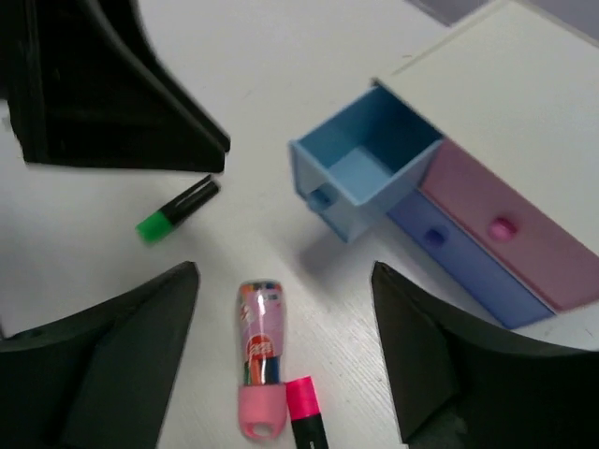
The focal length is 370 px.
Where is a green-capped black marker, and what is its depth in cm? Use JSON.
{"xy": [159, 224], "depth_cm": 41.0}
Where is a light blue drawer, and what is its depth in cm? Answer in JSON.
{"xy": [367, 156], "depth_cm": 34.4}
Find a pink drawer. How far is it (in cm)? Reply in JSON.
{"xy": [547, 259], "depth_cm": 26.1}
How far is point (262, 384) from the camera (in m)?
0.310
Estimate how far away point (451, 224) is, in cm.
33.3
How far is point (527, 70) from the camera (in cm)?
29.4
